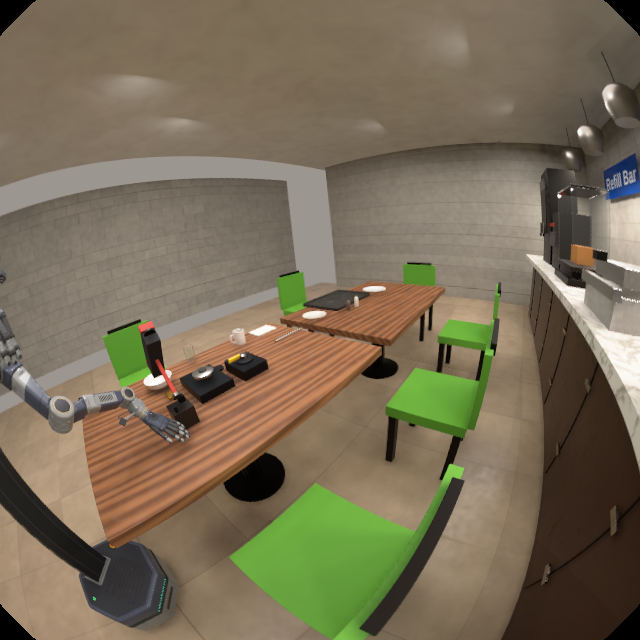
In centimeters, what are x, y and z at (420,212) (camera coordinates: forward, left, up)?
(484.8, -212.5, 227.3)

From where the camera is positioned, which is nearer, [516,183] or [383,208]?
[516,183]

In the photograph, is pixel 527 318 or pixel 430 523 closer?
pixel 430 523

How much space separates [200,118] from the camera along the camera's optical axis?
7.522 ft

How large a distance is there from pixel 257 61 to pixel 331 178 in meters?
4.703

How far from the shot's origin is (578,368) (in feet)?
3.206

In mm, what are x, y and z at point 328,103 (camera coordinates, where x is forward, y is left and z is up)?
(2478, -108, 2763)

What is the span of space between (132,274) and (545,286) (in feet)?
23.102

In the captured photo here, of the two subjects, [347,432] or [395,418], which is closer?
[395,418]

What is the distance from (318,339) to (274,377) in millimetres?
495

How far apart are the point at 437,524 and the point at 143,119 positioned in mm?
3803

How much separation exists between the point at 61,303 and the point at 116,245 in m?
1.678

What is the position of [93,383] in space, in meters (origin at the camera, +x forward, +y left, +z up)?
(2.722, 3.386, -0.949)

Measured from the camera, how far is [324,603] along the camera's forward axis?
0.433 meters

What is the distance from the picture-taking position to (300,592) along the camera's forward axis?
0.475 m

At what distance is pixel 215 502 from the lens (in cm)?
126.5

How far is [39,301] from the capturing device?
2807 millimetres

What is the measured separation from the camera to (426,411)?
126.8cm

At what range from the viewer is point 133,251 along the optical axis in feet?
14.216

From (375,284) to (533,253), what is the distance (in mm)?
3493

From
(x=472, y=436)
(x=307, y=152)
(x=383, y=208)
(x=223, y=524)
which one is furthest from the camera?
(x=383, y=208)

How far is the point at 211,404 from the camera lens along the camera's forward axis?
3.551 feet

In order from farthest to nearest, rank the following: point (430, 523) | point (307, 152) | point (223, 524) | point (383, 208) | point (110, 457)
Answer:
point (383, 208) > point (307, 152) > point (223, 524) > point (110, 457) > point (430, 523)
